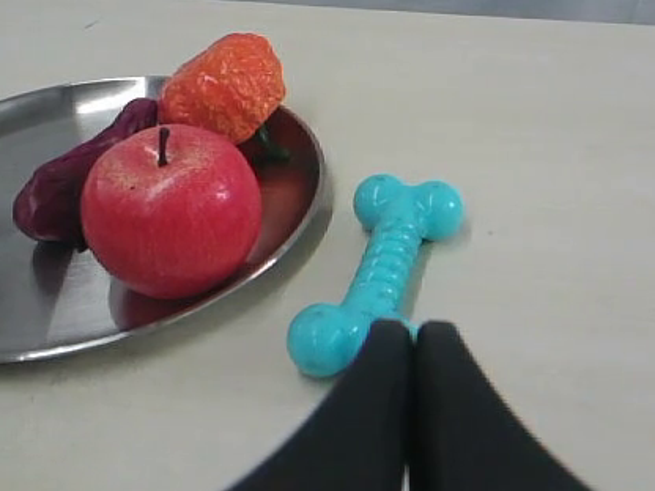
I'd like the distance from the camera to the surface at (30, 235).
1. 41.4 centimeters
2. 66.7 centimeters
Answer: 1.
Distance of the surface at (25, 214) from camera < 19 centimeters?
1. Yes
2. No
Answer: 2.
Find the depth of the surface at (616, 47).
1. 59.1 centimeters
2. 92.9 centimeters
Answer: 1.
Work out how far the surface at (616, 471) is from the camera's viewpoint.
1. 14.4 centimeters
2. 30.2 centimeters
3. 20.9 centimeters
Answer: 2.
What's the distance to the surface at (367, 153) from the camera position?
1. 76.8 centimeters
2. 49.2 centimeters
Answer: 2.
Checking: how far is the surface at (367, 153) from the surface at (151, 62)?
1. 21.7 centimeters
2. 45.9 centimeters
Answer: 1.
